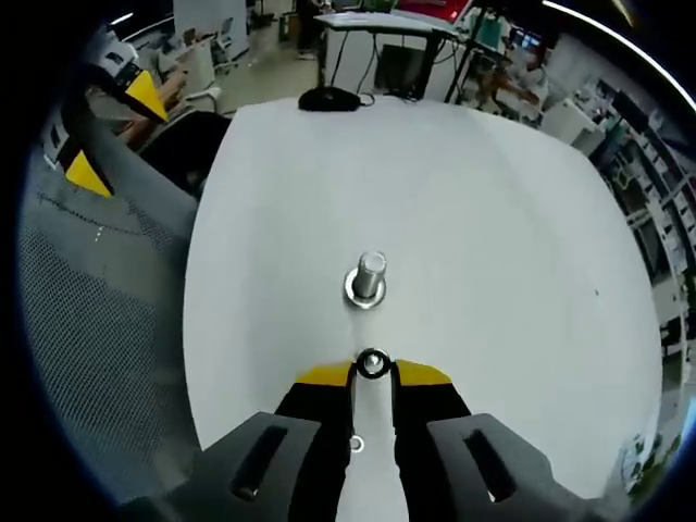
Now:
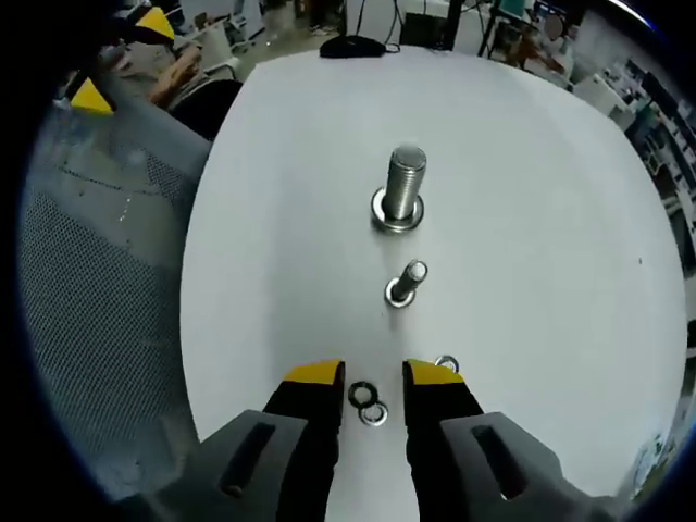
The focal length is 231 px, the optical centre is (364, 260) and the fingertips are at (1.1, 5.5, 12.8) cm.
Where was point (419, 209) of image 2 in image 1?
[383, 287]
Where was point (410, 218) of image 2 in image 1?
[376, 295]
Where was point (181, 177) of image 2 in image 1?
[171, 235]
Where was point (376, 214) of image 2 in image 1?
[347, 293]
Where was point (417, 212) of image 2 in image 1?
[381, 290]
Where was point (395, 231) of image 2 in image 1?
[363, 308]
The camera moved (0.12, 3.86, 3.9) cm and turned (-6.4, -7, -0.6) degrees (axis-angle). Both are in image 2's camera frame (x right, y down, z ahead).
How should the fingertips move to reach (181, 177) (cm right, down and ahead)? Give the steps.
Same point in image 1: (171, 235)
Lens distortion: too large to triangulate
Estimated depth ≈ 18.4 cm
Right of the camera ≈ -20.6 cm
Down from the camera ≈ -9.3 cm
Offset = (right, down, depth) − fingertips = (-20.6, -9.3, 18.4) − (1.1, 5.5, 12.8) = (-21.7, -14.8, 5.6) cm
Between the fingers? no
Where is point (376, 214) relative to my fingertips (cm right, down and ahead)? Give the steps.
Same point in image 1: (347, 293)
Lens distortion: small
Corrected for the turn = (347, 293) rotated by (6.4, 7, 0.6) degrees = (375, 267)
Shift in y = 267 − 214 = 53 px
Pixels from centre = 267 − 260 = 7 px
Depth = (focal length × move down − pixels from centre × move ahead) / shift = (231 × 3.86 − 7 × 3.9) / 53 = (891.66 − 27.3) / 53 = 864.36 / 53 = 16.3 cm
Right of the camera = (x − centre x) × depth / focal length = (376 − 364) × 16.3 / 231 = 0.8 cm
Down from the camera = (y − centre y) × depth / focal length = (214 − 260) × 16.3 / 231 = -3.2 cm
Offset = (right, down, depth) − fingertips = (0.8, -3.2, 16.3) − (1.1, 5.5, 12.8) = (-0.3, -8.7, 3.5) cm
Between the fingers? no
